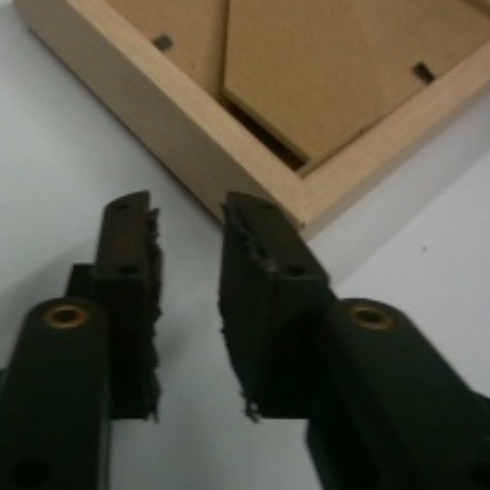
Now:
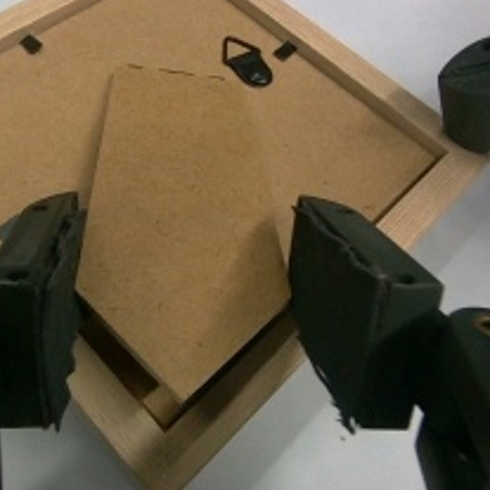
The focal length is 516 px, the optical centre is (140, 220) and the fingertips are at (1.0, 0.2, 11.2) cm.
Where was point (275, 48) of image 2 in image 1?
out of view
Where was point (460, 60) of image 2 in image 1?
out of view
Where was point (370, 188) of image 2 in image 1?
[449, 43]
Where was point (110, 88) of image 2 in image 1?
out of view
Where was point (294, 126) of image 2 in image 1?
out of view
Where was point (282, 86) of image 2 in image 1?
out of view
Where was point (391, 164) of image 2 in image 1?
[465, 29]
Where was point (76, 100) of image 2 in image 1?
out of view
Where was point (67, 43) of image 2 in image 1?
out of view
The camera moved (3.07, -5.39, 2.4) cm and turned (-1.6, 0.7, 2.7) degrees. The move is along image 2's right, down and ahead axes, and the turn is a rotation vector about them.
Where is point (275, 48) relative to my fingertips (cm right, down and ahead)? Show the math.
In image 1: out of view, so can't triangulate
Depth by eye ≈ 15.1 cm
Right of the camera = (x − centre x) × depth / focal length = (275 − 140) × 15.1 / 516 = 4.0 cm
Down from the camera = (y − centre y) × depth / focal length = (48 − 220) × 15.1 / 516 = -5.0 cm
From the fingertips = (right, down, depth) − fingertips = (4.0, -5.0, 15.1) − (1.0, 0.2, 11.2) = (3.0, -5.2, 3.9) cm
Is that point where the fingertips would close? no
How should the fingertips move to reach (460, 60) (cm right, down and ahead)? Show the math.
In image 1: out of view, so can't triangulate
Depth by eye ≈ 12.0 cm
Right of the camera = (x − centre x) × depth / focal length = (460 − 140) × 12.0 / 516 = 7.4 cm
Down from the camera = (y − centre y) × depth / focal length = (60 − 220) × 12.0 / 516 = -3.7 cm
From the fingertips = (right, down, depth) − fingertips = (7.4, -3.7, 12.0) − (1.0, 0.2, 11.2) = (6.4, -3.9, 0.8) cm
Is that point where the fingertips would close? no
